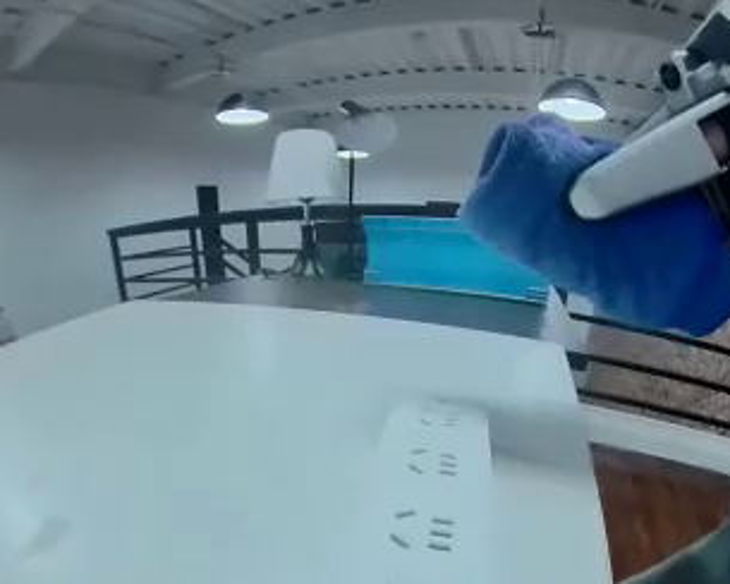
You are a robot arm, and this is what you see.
**Question:** Looking at this photo, is the spot at (522, 192) or the spot at (171, 142) farther from where the picture was taken?
**Answer:** The spot at (171, 142)

**Question:** which of the spot at (549, 104) and the spot at (199, 173) does the camera see from farther away
**Answer:** The spot at (199, 173)

**Question:** the depth at the spot at (558, 511), in metres? No need to be exact.
**Answer:** 0.14 m

**Question:** What is the distance between the camera and the spot at (527, 496), in metres? No need to be exact.
**Answer:** 0.16 m

